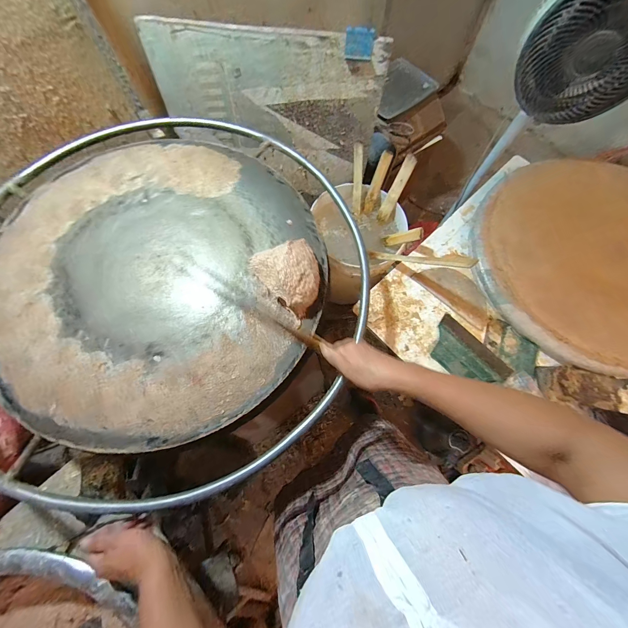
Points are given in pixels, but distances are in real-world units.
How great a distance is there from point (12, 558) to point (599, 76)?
1486mm

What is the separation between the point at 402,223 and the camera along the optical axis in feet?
2.793

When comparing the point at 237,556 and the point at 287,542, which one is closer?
the point at 287,542

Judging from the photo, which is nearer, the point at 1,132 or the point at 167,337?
the point at 167,337

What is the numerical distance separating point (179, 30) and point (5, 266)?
64.6 cm

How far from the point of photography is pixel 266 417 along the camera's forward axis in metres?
1.238

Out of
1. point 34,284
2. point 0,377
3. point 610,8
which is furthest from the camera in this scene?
point 610,8

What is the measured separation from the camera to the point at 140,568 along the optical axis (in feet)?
1.252

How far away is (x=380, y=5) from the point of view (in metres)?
1.072

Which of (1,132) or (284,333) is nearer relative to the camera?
(284,333)

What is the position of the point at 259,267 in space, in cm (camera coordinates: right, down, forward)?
(-10.4, -8.9, 54.7)

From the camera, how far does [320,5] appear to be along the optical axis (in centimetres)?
100.1

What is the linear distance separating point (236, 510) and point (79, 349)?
0.958 metres

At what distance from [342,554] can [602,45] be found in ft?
3.610

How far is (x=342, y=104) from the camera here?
31.91 inches

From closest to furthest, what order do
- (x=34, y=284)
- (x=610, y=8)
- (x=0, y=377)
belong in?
(x=0, y=377) < (x=34, y=284) < (x=610, y=8)

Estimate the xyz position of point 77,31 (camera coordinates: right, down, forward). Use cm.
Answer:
(-52.0, -62.1, 63.3)

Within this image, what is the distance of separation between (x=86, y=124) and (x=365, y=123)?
2.501 feet

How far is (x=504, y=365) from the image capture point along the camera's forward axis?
0.700m

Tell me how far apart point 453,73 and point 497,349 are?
2089 mm

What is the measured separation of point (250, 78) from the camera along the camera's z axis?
76.1 cm

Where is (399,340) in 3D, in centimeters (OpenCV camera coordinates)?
(21.3, 6.6, 71.9)

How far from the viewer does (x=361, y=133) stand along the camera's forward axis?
881 millimetres
